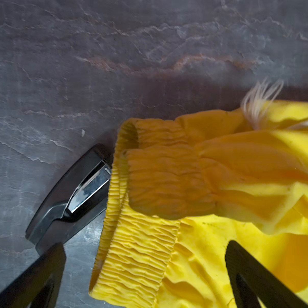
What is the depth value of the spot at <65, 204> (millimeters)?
approx. 159 mm
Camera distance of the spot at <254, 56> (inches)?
approx. 7.0 in
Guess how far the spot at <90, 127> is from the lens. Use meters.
approx. 0.169 m
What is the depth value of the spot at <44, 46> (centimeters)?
approx. 15.8 cm
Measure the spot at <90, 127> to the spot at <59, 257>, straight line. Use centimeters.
approx. 11.2 cm
